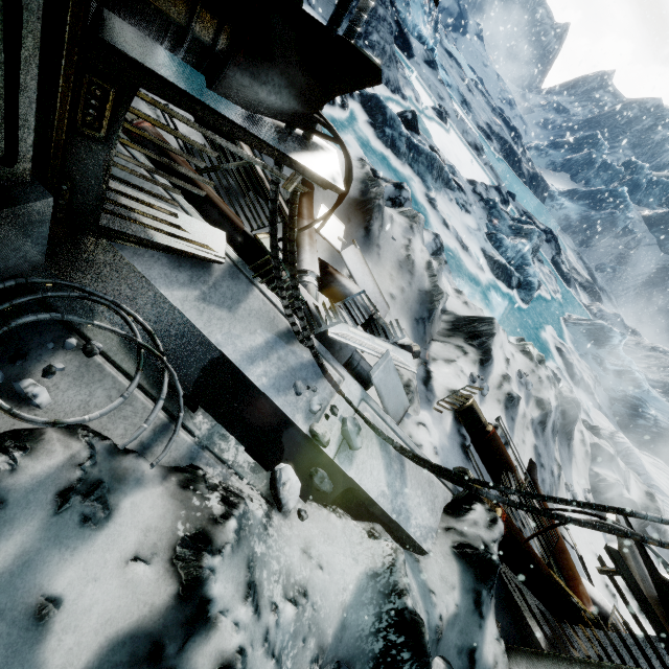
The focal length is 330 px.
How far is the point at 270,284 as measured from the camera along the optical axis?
7.25ft

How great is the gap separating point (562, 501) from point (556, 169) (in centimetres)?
5493

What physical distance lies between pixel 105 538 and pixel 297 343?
52.9 inches

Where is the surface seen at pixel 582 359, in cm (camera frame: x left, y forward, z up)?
(-971, 1309, -96)

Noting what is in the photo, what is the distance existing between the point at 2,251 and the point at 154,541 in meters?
1.15

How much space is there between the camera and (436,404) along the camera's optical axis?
3443mm

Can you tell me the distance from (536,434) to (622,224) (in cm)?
4300

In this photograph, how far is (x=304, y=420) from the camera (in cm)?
195

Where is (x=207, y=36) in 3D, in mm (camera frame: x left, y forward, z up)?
(380, 1002, 894)

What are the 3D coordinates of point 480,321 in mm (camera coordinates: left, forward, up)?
(-2081, 4773, 186)

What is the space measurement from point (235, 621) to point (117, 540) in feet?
1.53

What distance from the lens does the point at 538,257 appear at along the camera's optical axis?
16172 millimetres

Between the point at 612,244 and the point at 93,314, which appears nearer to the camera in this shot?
the point at 93,314

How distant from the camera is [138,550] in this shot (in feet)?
3.65

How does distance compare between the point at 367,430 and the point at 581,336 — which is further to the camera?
the point at 581,336

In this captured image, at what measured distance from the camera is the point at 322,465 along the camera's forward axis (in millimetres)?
1894

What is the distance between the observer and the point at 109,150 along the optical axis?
1.37 m

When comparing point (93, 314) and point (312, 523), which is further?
point (312, 523)

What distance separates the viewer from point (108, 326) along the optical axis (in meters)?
1.45

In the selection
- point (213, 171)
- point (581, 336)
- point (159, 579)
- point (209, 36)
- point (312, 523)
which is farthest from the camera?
point (581, 336)

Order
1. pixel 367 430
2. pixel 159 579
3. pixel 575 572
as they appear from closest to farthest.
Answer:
pixel 159 579, pixel 367 430, pixel 575 572

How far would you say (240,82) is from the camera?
1100mm

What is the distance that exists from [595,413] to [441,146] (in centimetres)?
1225
